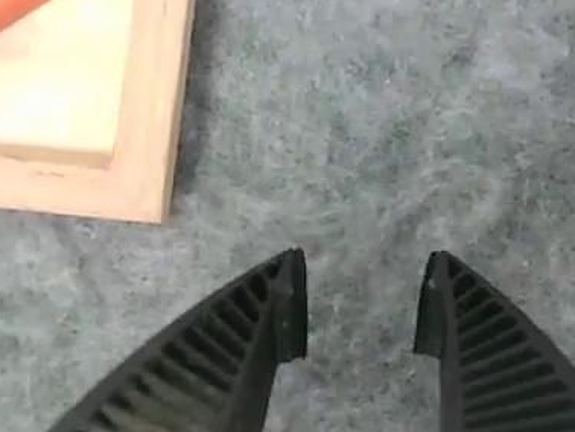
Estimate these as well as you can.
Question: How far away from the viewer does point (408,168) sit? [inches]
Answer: The scene depth at point (408,168) is 5.6 inches.

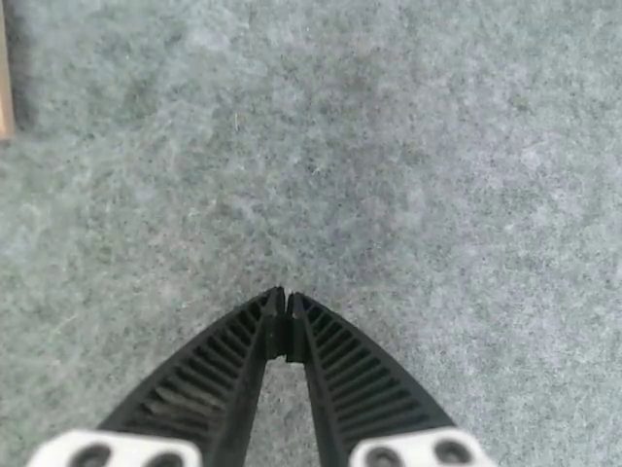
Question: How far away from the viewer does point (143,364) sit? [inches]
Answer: The scene depth at point (143,364) is 5.0 inches.

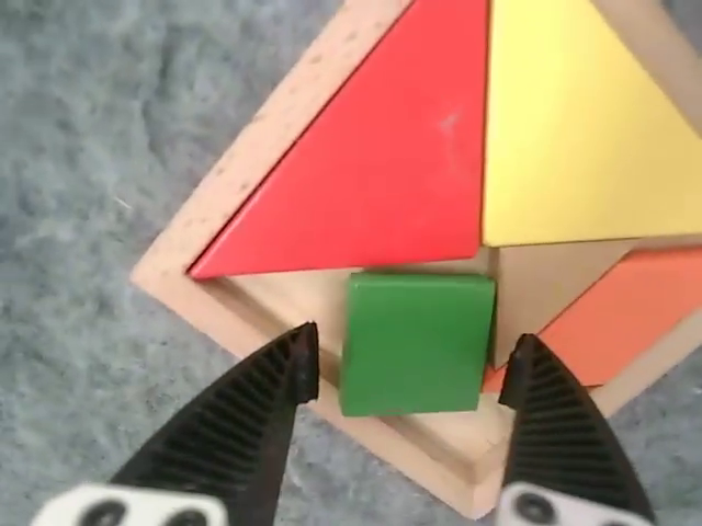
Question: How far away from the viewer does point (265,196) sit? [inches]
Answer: The scene depth at point (265,196) is 4.7 inches.

